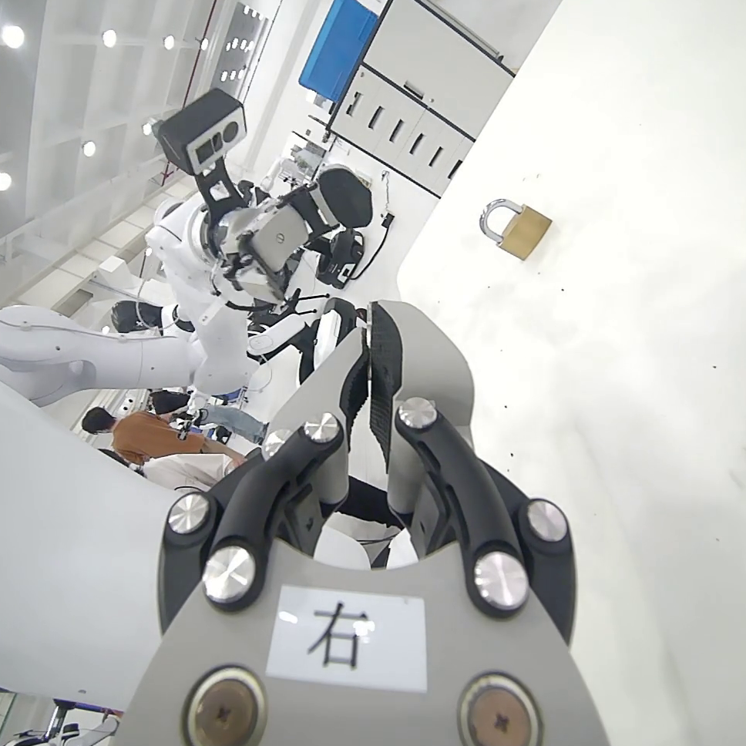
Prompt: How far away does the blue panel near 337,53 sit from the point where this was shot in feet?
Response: 5.6

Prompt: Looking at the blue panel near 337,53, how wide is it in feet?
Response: 0.7

